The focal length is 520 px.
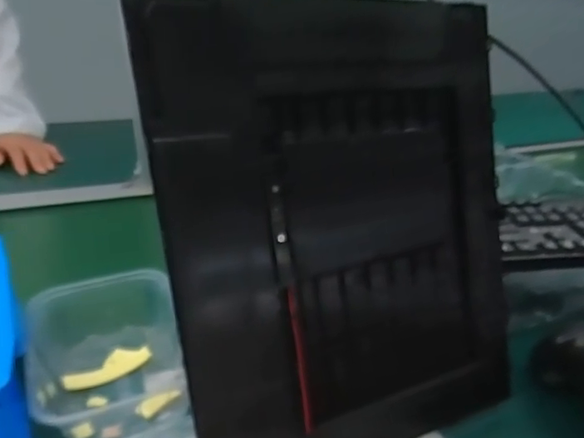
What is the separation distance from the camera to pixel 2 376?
12.39 inches

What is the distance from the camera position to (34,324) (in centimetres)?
44.7

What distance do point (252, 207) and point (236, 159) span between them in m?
0.028

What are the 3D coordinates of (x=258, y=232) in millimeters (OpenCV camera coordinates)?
(-18, 8, 298)

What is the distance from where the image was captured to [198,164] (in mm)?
279

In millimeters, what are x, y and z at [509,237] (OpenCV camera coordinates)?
(224, 19, 514)

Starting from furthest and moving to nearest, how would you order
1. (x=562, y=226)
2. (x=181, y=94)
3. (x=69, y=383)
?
(x=562, y=226) > (x=69, y=383) > (x=181, y=94)

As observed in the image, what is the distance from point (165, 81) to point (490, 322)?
0.290 meters

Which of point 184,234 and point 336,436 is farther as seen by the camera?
point 336,436

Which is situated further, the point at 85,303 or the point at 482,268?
the point at 85,303

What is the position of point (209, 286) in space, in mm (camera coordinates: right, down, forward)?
(-44, 37, 284)

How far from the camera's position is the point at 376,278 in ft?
1.131

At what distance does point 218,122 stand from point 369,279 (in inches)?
5.60

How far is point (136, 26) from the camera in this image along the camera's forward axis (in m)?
0.268

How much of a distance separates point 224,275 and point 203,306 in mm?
20

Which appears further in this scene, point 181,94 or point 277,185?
point 277,185

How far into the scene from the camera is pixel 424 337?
0.365m

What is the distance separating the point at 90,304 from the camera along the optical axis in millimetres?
480

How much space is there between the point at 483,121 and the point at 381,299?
15.3 cm

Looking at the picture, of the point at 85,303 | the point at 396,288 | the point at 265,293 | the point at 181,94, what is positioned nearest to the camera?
the point at 181,94

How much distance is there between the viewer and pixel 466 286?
37.7 centimetres

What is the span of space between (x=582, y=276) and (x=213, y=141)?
481 millimetres

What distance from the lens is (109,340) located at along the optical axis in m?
0.495
